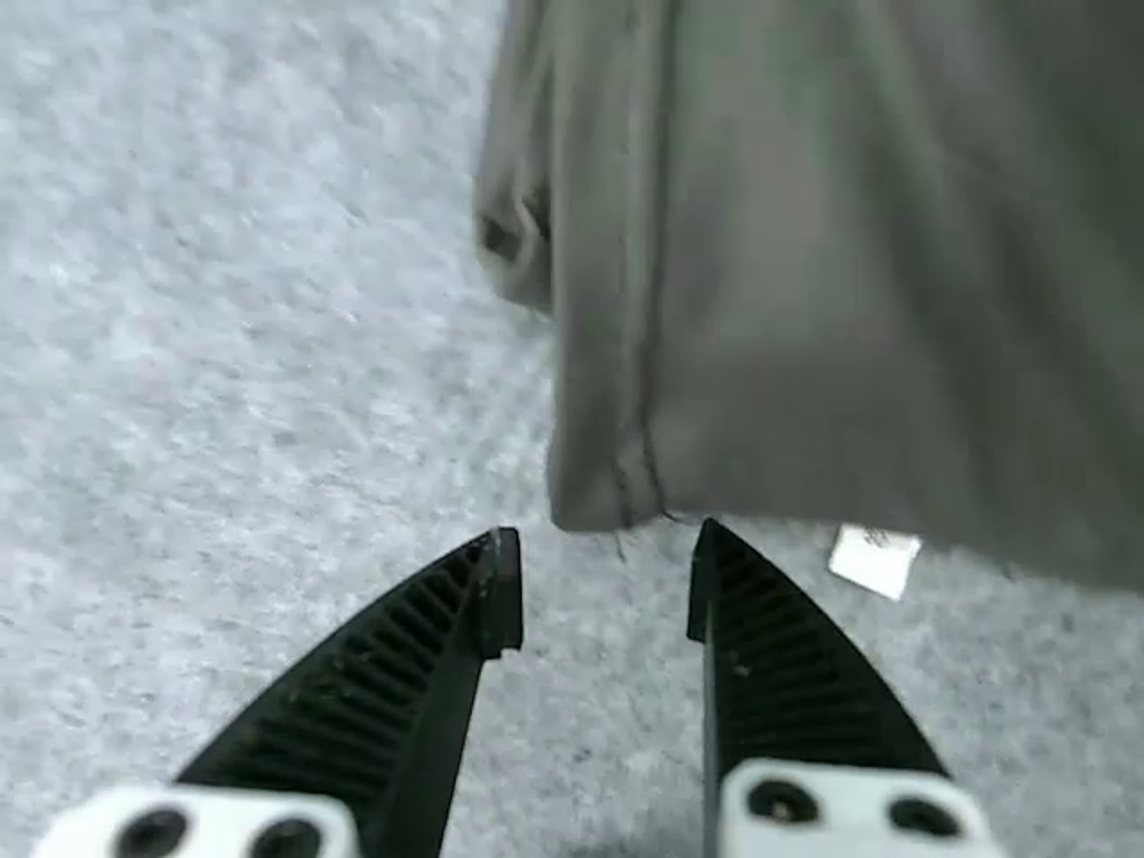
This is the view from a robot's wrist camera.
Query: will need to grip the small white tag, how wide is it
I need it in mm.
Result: 17mm
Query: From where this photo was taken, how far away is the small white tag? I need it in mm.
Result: 166mm
